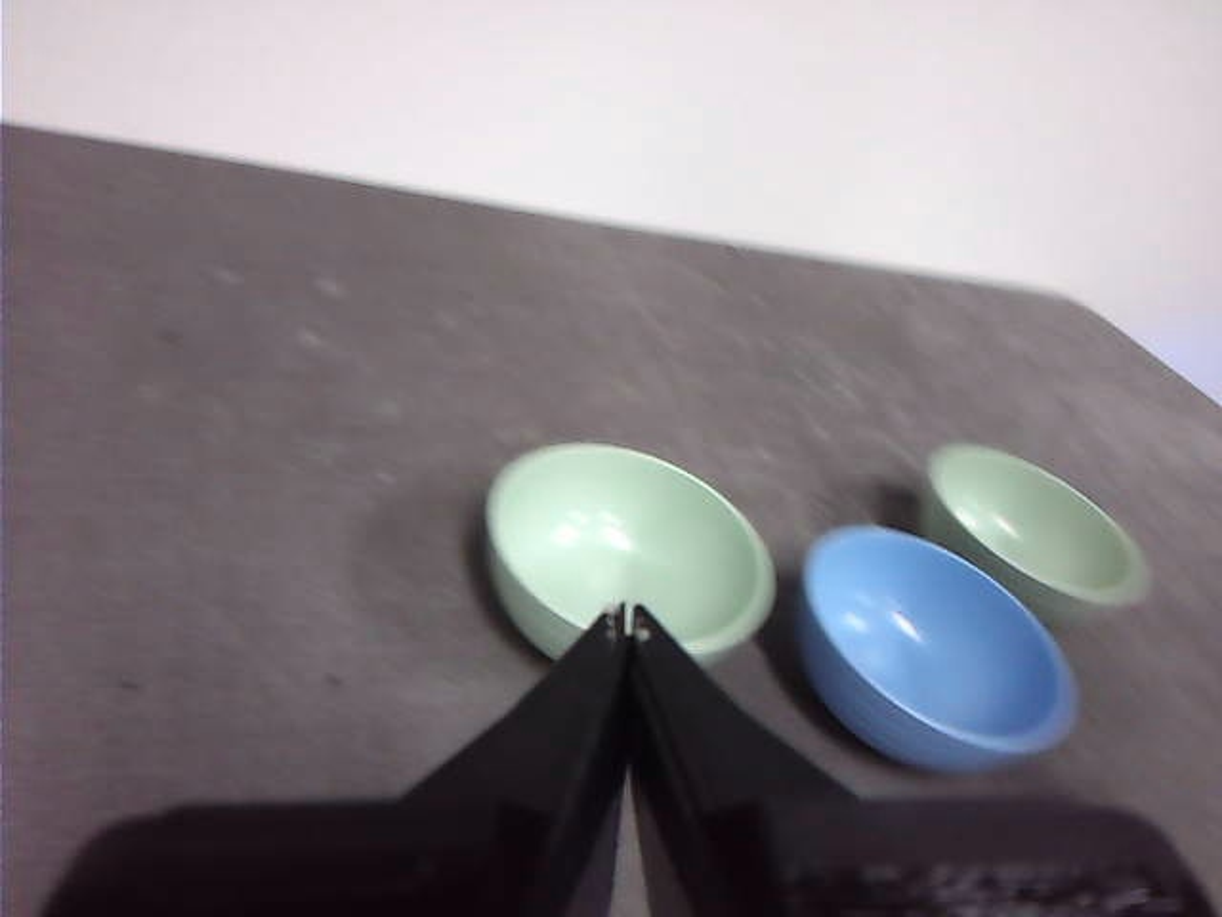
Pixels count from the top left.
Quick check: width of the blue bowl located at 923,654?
About 134 millimetres.

